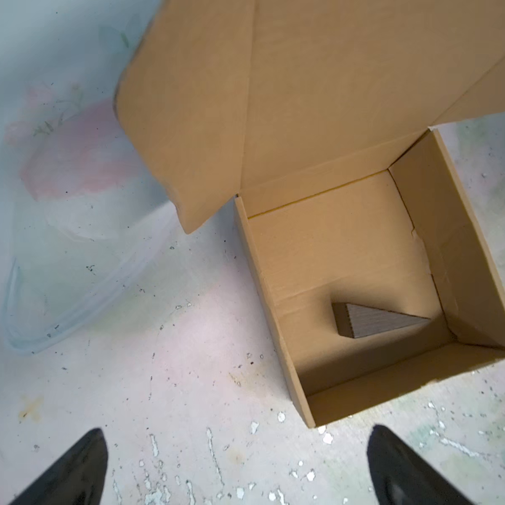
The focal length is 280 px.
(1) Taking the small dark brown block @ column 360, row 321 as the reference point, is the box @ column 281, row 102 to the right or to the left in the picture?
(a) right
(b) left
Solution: b
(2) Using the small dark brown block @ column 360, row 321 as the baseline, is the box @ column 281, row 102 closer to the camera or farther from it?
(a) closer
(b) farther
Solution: a
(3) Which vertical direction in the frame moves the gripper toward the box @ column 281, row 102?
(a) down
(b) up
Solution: b
